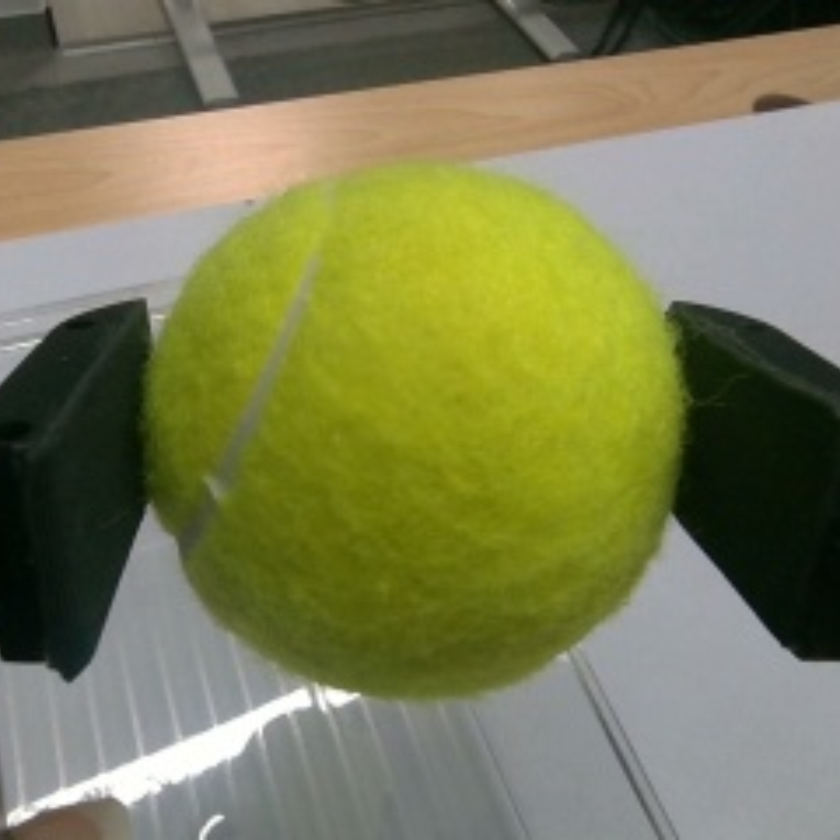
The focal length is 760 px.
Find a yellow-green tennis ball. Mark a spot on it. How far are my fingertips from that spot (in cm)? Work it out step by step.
Where the fingertips would meet: pixel (390, 387), depth ≈ 10.8 cm
Yellow-green tennis ball: pixel (414, 376), depth ≈ 7.8 cm
Forward = object depth - fingertip depth = 7.8 - 10.8 = -3.0 cm
Right of the fingertips ≈ 0.1 cm
Down from the fingertips ≈ 0.0 cm
Total distance = √(forward² + right² + down²) = √((-3.0)² + 0.1² + 0.0²) = 3.0 cm
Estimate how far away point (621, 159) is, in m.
0.385
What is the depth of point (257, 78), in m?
1.648
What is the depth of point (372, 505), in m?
0.079
